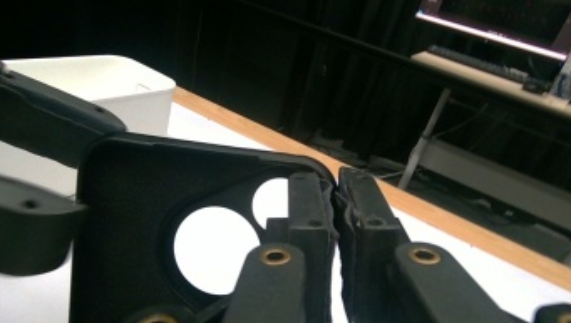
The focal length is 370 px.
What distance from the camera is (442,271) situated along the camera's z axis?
0.199 ft

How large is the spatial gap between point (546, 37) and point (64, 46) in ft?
5.539

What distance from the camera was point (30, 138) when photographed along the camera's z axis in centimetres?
12.7

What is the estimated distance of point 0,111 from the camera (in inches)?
4.88

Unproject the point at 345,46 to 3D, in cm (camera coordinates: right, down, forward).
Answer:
(19.0, -36.1, 114.9)

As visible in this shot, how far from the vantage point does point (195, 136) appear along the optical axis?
1.633 feet

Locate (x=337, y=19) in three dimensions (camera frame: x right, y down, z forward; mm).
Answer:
(219, -595, 1539)

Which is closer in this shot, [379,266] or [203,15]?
[379,266]

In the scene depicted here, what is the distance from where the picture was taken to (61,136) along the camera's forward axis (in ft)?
0.400

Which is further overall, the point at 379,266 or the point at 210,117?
the point at 210,117

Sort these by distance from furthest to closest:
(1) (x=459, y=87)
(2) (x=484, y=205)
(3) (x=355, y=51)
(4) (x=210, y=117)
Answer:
1. (2) (x=484, y=205)
2. (3) (x=355, y=51)
3. (1) (x=459, y=87)
4. (4) (x=210, y=117)

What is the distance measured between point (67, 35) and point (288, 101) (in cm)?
84.2

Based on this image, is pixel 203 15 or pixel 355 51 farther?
pixel 203 15

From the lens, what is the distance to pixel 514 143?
1.754 m

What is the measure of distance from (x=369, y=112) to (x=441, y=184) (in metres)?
0.586

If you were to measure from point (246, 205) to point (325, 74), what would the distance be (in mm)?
1567

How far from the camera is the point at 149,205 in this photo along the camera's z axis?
0.098 metres

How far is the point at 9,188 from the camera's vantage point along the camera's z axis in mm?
88

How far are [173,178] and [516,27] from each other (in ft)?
5.393

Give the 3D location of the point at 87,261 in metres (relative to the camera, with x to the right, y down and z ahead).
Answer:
(-0.052, 0.026, 0.096)

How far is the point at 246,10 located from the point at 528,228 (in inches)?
70.27

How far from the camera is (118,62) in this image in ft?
1.332

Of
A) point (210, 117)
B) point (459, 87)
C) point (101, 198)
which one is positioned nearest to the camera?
point (101, 198)
